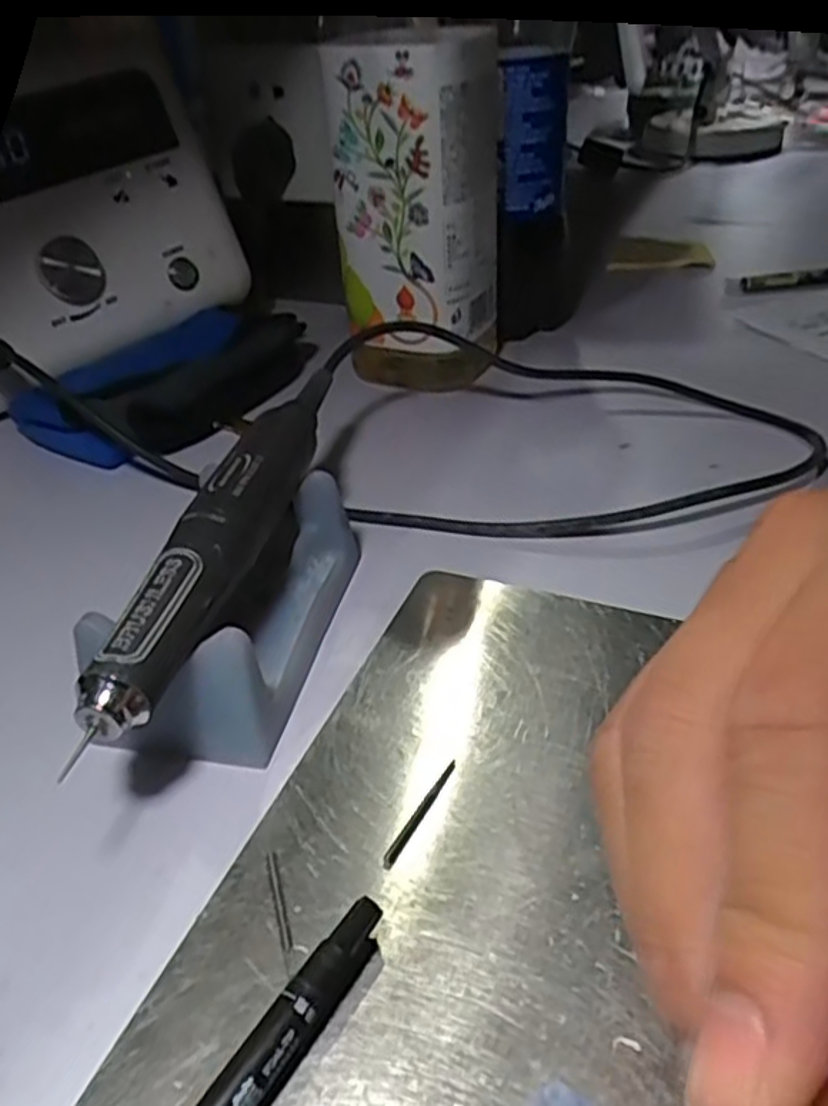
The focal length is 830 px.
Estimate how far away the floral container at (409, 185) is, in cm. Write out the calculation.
Endpoints: (406, 29), (431, 392)
Real size ≈ 19.5 cm
Size in pixels = sqrt((431 - 406)^2 + (392 - 29)^2) = 364 px
Depth = focal length * real size / size in pixels = 830 * 19.5 / 364 = 44.5 cm
